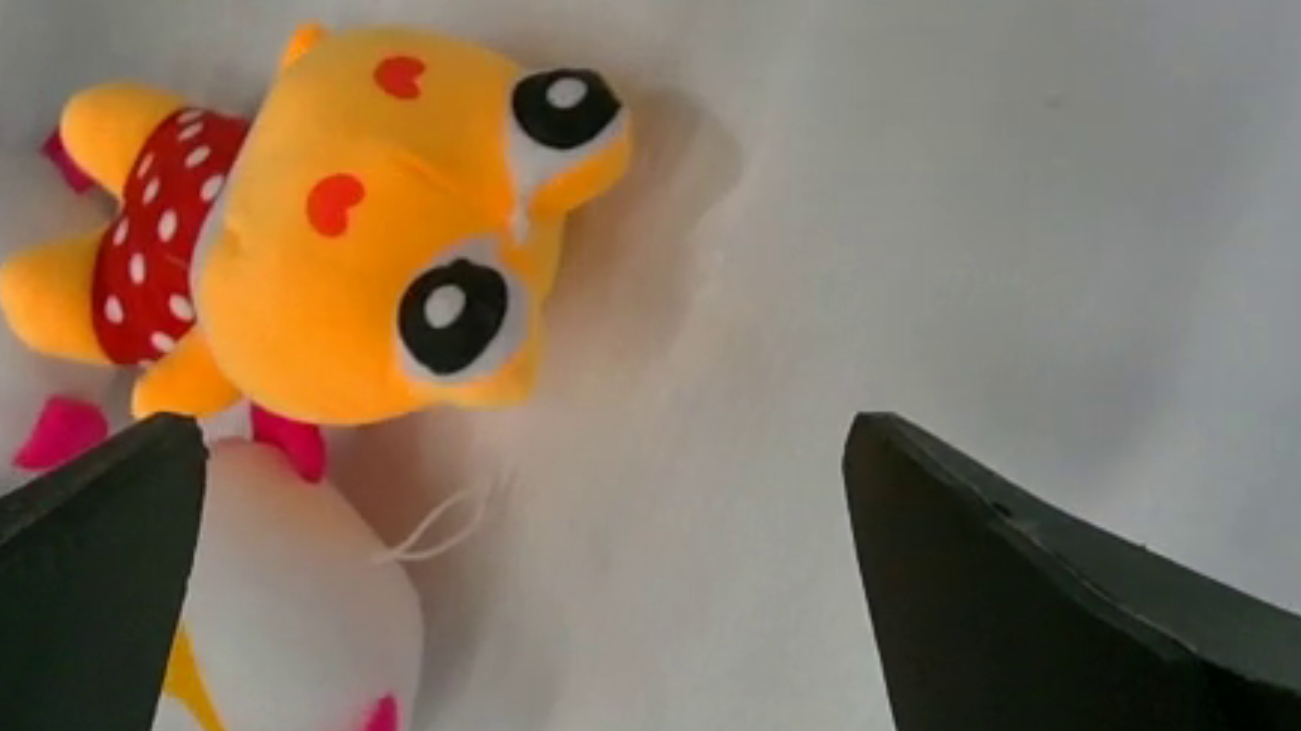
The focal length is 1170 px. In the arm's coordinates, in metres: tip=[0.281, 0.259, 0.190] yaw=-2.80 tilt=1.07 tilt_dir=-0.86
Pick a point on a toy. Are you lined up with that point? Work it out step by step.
Toy: pixel (356, 275)
Spot straight below the gripper: (896, 413)
Offset right in the picture ~ -0.107 m
Offset up in the picture ~ 0.032 m
Picture right, in the arm's axes = (cos(yaw), sin(yaw)) = (cos(-2.80), sin(-2.80)) = (-0.942, -0.335)
Picture up, in the arm's axes = (-sin(yaw), cos(yaw)) = (0.335, -0.942)
Move = offset right * picture right + offset up * picture up = -0.107 * (-0.942, -0.335) + 0.032 * (0.335, -0.942) = (0.112, 0.006) m
Target = tip + move = (0.281, 0.259) + (0.112, 0.006) = (0.393, 0.265) m
Distance to move = sqrt(0.112**2 + 0.006**2) = 0.112 m
Lined up (within 0.02 m)? 0.112 >= 0.02, so no
